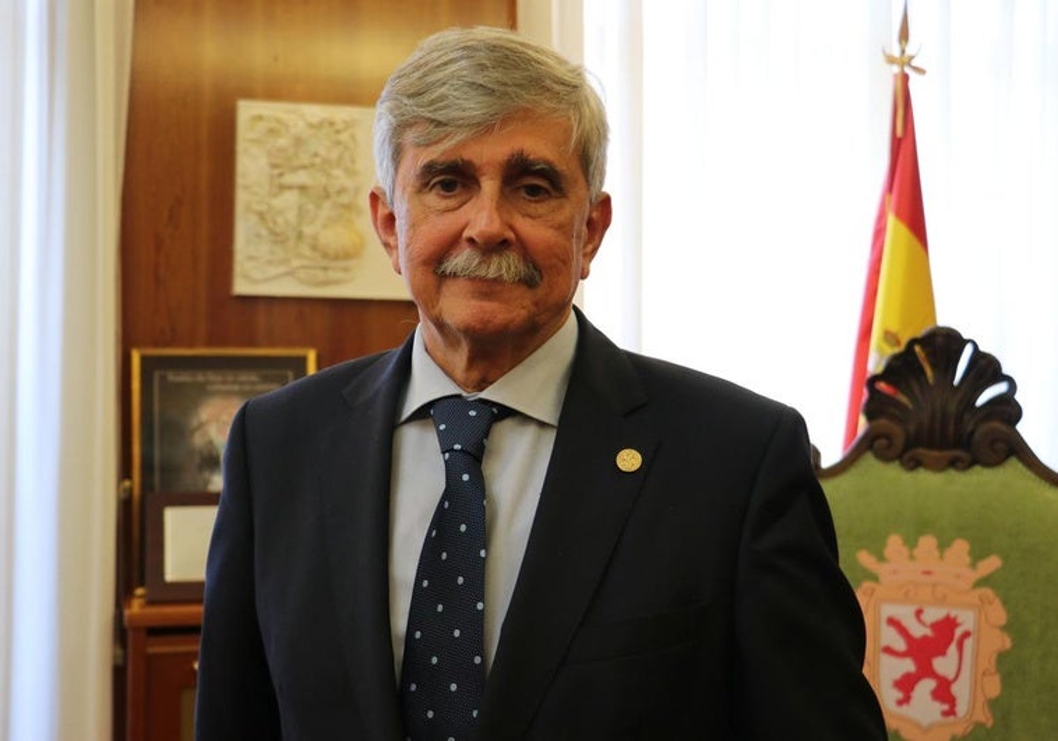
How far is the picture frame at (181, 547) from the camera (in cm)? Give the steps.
Edges: (182, 492), (180, 602)
Real size ~ 28.0 cm
Size in pixels = sqrt((182 - 180)**2 + (602 - 492)**2) = 110 px
Focal length ~ 1360 px
Depth = focal length * real size / size in pixels = 1360 * 28.0 / 110 = 346.2 cm
